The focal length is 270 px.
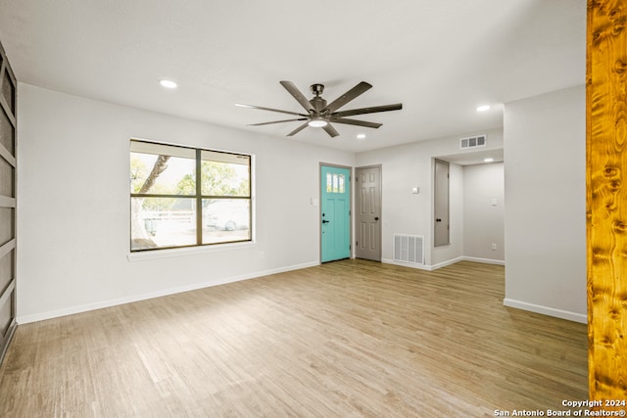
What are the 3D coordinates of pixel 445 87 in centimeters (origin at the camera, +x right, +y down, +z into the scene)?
(153, -141, 314)

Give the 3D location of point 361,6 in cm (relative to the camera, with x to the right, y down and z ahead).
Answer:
(34, -141, 187)

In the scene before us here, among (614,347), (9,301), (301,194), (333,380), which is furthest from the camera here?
(301,194)

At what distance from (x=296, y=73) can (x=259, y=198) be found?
2704 millimetres

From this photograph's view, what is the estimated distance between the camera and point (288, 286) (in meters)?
4.42

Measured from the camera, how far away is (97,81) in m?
2.96

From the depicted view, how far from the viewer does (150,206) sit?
396 centimetres

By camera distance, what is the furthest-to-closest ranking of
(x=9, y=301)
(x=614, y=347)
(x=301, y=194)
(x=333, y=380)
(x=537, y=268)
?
(x=301, y=194), (x=537, y=268), (x=9, y=301), (x=333, y=380), (x=614, y=347)

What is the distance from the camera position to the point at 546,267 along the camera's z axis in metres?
3.29

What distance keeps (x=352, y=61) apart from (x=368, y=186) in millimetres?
4293

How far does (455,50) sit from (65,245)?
472 cm

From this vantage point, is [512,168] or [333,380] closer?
[333,380]

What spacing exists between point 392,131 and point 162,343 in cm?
461

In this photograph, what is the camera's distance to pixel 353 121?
3182mm

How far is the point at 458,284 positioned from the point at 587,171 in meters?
3.54

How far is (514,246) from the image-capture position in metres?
3.51

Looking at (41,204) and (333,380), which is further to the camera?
(41,204)

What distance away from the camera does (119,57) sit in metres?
2.50

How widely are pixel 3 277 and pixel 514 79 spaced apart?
5.50m

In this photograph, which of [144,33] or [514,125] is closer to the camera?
[144,33]

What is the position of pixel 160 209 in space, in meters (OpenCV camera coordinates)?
(-2.30, 0.01, 4.04)

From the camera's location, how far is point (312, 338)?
105 inches

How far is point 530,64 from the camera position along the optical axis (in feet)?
8.58
